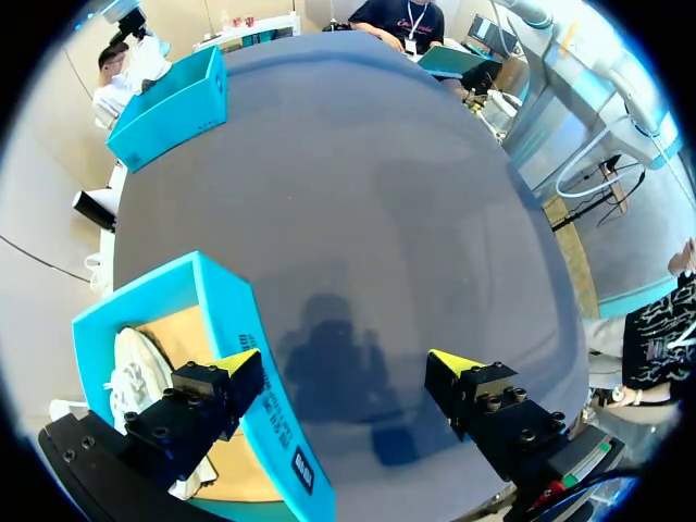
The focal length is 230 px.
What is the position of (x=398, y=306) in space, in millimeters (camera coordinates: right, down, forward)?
(75, 57, 319)

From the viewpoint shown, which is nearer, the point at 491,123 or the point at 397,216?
the point at 397,216

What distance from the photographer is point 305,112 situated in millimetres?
427

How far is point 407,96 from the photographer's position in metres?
0.47

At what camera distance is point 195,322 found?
0.951 ft

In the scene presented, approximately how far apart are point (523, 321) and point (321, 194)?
1.406ft

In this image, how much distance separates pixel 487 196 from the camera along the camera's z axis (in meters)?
0.39

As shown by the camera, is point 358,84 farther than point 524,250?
Yes

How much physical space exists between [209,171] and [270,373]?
15.28 inches

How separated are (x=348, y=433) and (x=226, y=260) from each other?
0.32 m

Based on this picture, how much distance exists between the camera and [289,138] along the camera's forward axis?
0.40 meters

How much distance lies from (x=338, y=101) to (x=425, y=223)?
0.36 metres

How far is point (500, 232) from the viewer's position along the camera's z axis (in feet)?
1.20

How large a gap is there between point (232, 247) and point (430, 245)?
0.31m

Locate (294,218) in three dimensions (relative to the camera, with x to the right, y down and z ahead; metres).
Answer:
(-0.081, -0.075, 0.349)

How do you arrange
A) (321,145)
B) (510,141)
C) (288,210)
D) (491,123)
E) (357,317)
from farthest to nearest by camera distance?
(491,123)
(510,141)
(321,145)
(288,210)
(357,317)

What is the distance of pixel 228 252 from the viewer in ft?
1.08

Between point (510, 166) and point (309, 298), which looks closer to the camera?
point (309, 298)

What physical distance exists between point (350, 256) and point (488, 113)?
6.041 ft

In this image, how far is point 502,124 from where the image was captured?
1.18 meters

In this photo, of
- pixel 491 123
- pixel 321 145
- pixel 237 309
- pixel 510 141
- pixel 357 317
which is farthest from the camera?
pixel 491 123

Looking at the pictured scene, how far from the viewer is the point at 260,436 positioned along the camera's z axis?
15.1 centimetres

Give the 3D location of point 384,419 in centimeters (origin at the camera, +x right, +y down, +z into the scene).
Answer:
(5.5, 21.8, 27.2)
